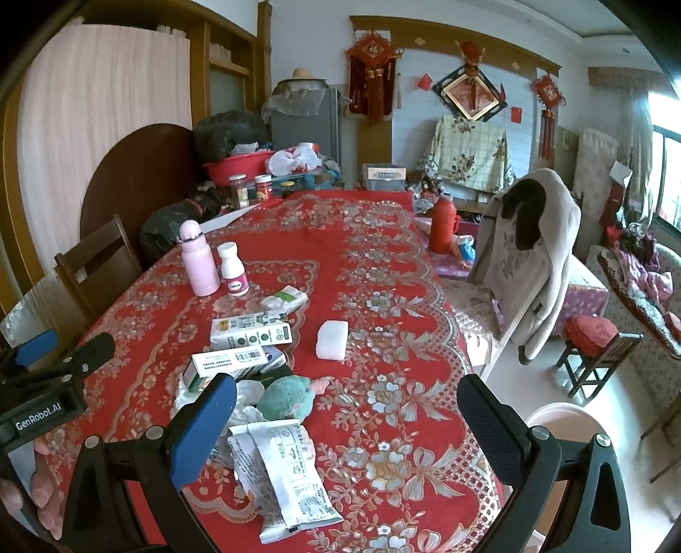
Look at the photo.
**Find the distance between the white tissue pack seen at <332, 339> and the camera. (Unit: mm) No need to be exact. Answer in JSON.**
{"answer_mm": 374}

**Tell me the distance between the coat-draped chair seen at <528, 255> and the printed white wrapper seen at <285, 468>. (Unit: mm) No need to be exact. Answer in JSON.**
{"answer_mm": 837}

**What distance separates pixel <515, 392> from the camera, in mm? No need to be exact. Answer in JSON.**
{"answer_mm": 1083}

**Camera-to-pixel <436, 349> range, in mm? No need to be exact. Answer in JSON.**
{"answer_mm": 389}

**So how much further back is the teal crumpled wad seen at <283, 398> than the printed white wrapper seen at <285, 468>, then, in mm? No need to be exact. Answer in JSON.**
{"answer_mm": 57}

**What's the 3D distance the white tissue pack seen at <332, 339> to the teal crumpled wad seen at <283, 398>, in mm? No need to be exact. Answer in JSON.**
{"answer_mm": 131}

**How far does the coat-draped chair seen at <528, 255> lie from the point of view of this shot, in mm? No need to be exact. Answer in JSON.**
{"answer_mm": 662}

